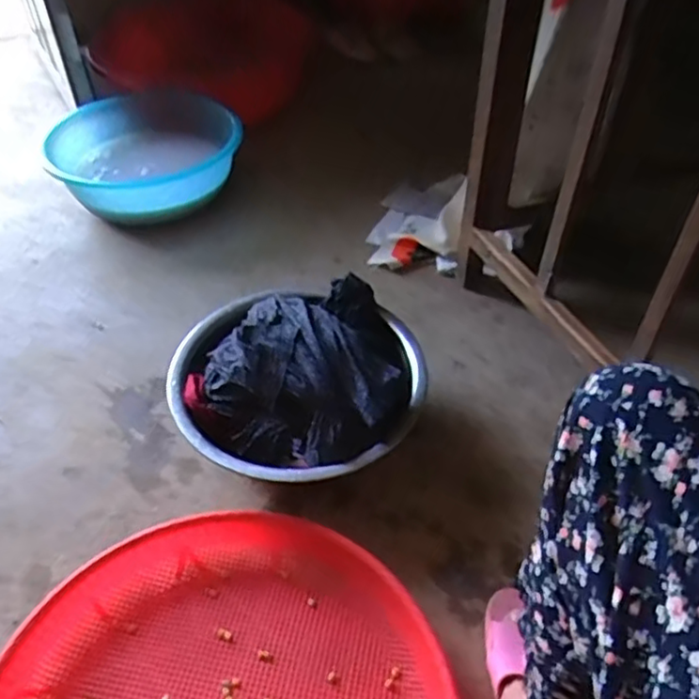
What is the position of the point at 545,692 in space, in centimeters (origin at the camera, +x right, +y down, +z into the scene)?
(15.5, 27.1, 51.2)

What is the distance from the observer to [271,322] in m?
0.865

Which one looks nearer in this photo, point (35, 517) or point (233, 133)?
point (35, 517)

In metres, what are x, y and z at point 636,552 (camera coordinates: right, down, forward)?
(0.180, 0.128, 0.407)

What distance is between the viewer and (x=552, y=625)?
494 millimetres

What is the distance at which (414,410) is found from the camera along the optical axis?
81.8cm

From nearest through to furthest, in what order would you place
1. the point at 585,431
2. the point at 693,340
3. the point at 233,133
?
the point at 585,431 < the point at 693,340 < the point at 233,133

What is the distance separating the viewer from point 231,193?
4.497ft

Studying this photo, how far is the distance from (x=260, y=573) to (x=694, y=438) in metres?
0.527

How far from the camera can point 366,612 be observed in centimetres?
72.8

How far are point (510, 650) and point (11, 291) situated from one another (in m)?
1.019

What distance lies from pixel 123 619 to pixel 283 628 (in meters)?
0.181

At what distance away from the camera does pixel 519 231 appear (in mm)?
1175

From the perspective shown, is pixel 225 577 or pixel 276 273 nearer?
pixel 225 577

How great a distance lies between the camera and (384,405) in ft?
2.603

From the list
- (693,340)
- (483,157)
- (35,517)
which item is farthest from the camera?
(693,340)

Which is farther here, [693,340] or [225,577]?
[693,340]

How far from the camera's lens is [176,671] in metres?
0.687

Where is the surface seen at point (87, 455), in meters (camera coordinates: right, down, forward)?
(-0.361, 0.146, 0.895)

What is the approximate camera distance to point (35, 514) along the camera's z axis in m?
0.833

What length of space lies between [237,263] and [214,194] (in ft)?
0.703

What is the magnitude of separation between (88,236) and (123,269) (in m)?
0.147

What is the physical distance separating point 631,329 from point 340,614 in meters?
0.760
